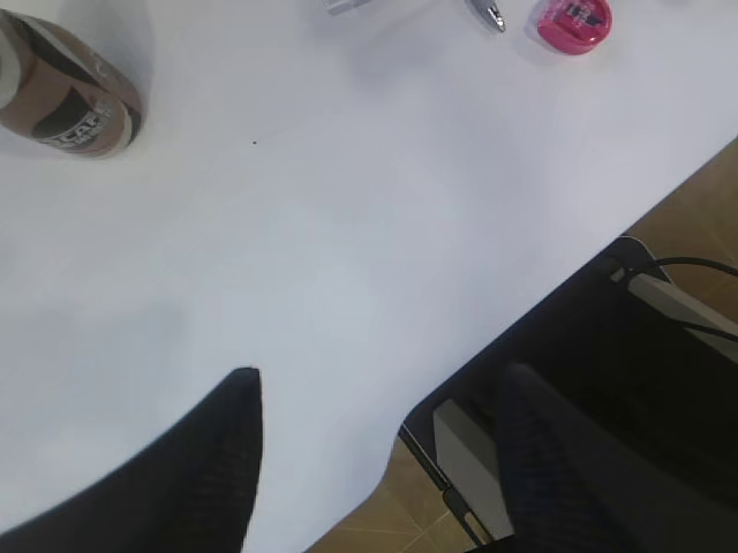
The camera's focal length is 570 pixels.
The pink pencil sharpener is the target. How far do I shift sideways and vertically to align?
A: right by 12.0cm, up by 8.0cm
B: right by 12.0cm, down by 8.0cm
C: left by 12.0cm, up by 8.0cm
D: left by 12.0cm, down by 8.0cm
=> A
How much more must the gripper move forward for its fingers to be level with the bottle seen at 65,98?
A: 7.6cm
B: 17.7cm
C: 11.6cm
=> B
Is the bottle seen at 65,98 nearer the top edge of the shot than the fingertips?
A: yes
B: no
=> A
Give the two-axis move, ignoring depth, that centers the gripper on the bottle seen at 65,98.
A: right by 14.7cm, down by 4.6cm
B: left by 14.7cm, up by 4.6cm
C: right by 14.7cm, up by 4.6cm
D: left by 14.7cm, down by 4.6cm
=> B
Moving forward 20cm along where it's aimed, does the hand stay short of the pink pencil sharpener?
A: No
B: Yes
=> B
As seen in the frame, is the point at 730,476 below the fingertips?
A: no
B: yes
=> B
